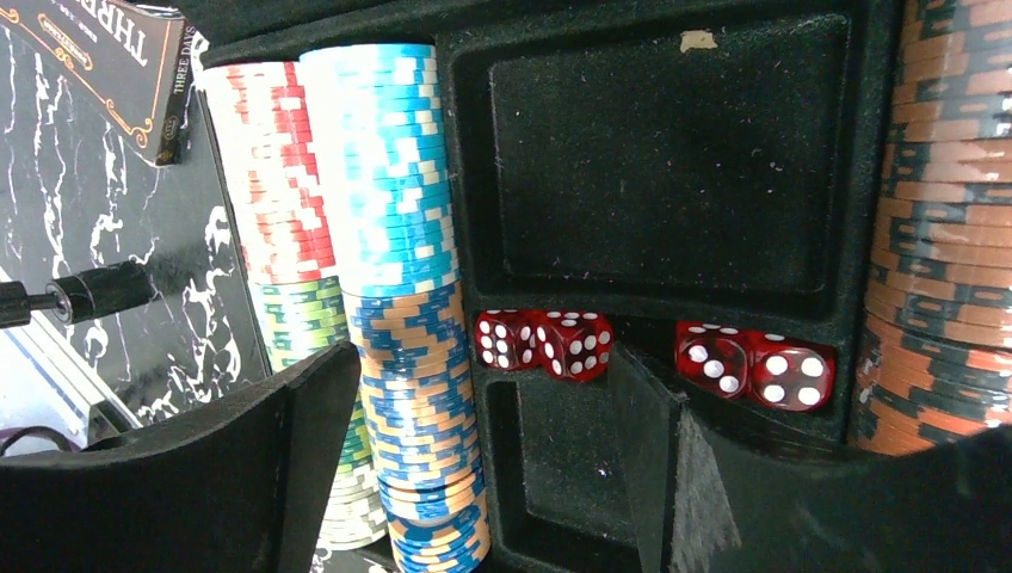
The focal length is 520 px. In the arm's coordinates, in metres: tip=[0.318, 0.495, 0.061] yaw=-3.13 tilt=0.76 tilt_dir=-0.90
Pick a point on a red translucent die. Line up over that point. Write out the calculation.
Red translucent die: at (504, 327)
Going straight down, the gripper lands at: (497, 341)
Offset right in the image ≈ 0.003 m
Offset up in the image ≈ 0.005 m
Image right, in the arm's axes = (cos(yaw), sin(yaw)) = (cos(-3.13), sin(-3.13)) = (-1.000, -0.012)
Image up, in the arm's axes = (-sin(yaw), cos(yaw)) = (0.012, -1.000)
Move = offset right × image right + offset up × image up = 0.003 × (-1.000, -0.012) + 0.005 × (0.012, -1.000) = (-0.003, -0.005) m
Goal = tip + move = (0.318, 0.495) + (-0.003, -0.005) = (0.315, 0.490) m
Length of the move = √((-0.003)² + (-0.005)²) = 0.006 m
Lined up before the move (within 0.02 m)? 0.006 < 0.02, so yes
